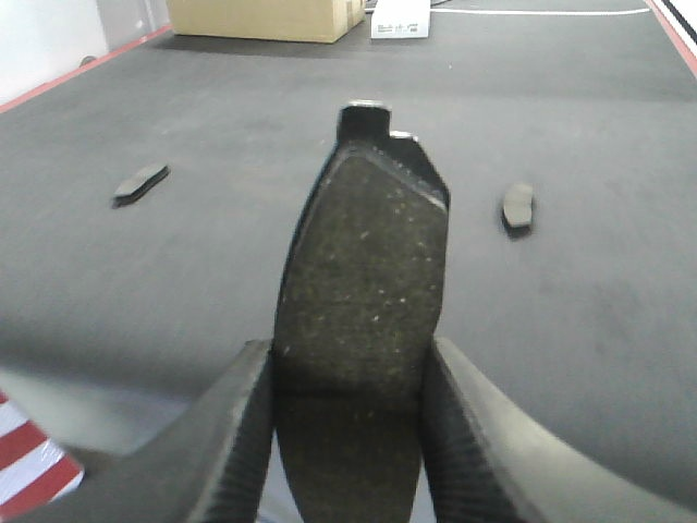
(1) The point at column 547, row 228 vs the point at column 466, row 117: is the first one farther from the camera? (yes/no)
Solution: No
(2) closer to camera: the point at column 665, row 437 or the point at column 630, row 294?
Solution: The nearer to the camera, of the point at column 665, row 437 and the point at column 630, row 294, is the point at column 665, row 437.
(3) What depth does the camera see the point at column 520, row 284 at?
Solution: The camera's distance to the point at column 520, row 284 comes out to 553 mm.
(4) Can you measure the point at column 547, row 228 to the point at column 520, row 284?
Solution: The 3D distance between the point at column 547, row 228 and the point at column 520, row 284 comes to 114 mm.
(5) Estimate depth: the point at column 202, row 240.
Solution: From where the picture was taken, the point at column 202, row 240 is about 649 mm away.
